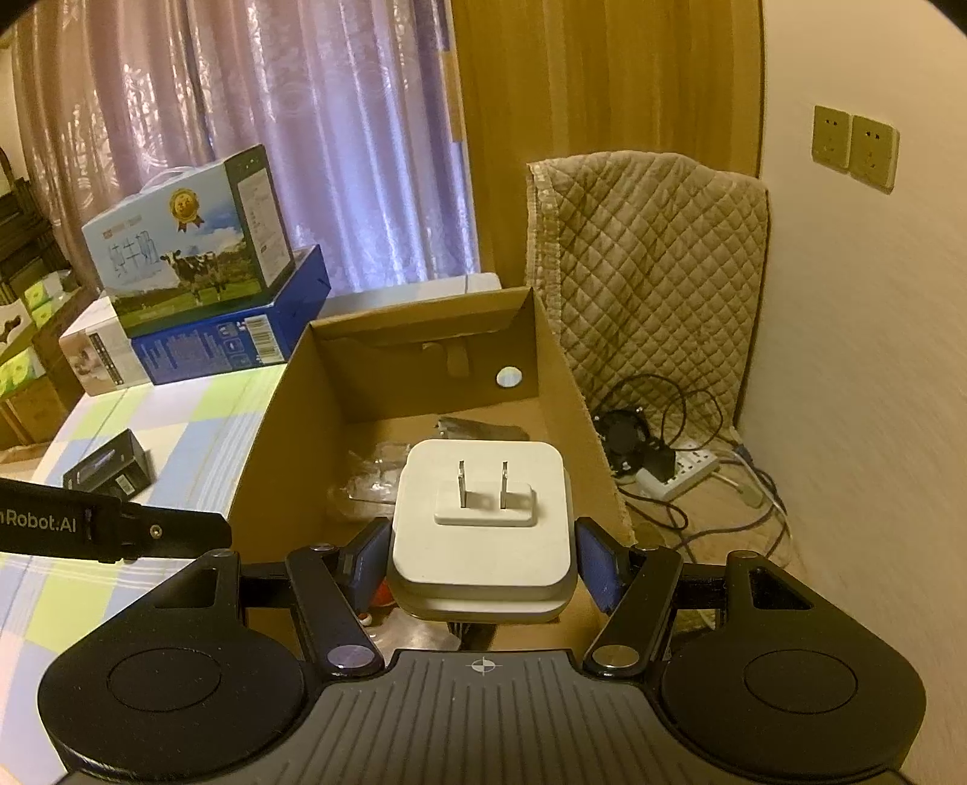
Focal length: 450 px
Which way must the white power adapter at column 481, row 546 move to reach the cardboard box at column 196, row 246, left or right? Answer: left
When the white power adapter at column 481, row 546 is the comparison point, does the beige box at column 95, row 345 sit closer to the camera or farther from it? Answer: farther
Could you check if the beige box at column 95, row 345 is to the left or right of the white power adapter at column 481, row 546 in this image? Answer: left
